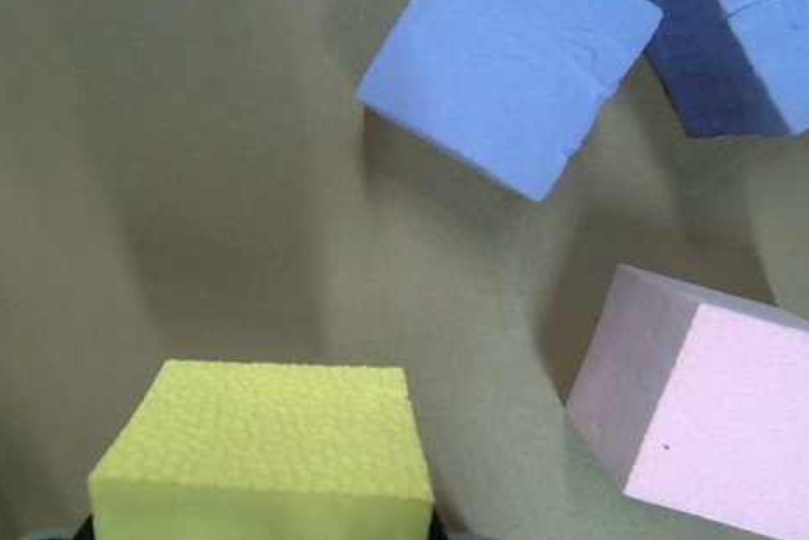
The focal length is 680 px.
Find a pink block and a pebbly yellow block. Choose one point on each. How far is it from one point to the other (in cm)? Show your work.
Pink block: at (717, 403), depth ≈ 18.5 cm
Pebbly yellow block: at (263, 499), depth ≈ 11.3 cm
Difference across the image ≈ 12.0 cm
Depth difference = 18.5 − 11.3 = 7.2 cm
Distance = √(difference across the image² + depth difference²) = √(12.0² + 7.2²) = 14.0 cm
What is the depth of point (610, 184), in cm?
23.8
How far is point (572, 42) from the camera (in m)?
0.176
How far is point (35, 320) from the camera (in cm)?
26.9
